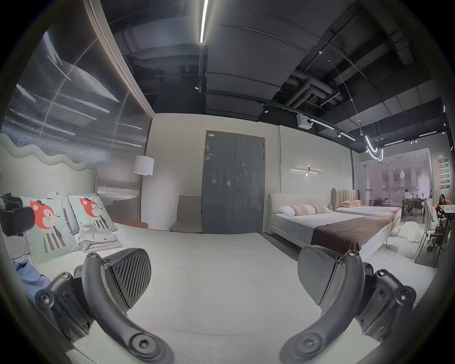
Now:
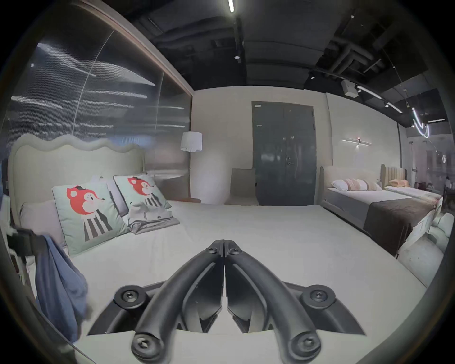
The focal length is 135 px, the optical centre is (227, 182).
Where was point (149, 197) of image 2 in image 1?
[97, 219]
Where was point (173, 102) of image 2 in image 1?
[133, 121]
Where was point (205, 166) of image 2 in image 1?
[155, 191]
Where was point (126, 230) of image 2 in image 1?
[77, 248]
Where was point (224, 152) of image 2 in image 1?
[175, 178]
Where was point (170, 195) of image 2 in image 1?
[119, 217]
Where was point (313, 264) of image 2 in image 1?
[230, 289]
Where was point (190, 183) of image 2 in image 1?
[140, 205]
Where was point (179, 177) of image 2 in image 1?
[130, 199]
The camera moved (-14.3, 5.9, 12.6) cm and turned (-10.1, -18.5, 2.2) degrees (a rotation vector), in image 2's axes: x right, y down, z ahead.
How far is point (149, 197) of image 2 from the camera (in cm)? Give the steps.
In image 1: (97, 219)
Lens distortion: too large to triangulate
Estimated depth: about 96.1 cm
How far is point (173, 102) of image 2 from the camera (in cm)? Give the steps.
In image 1: (133, 121)
Lens distortion: too large to triangulate
Estimated depth: about 208.0 cm
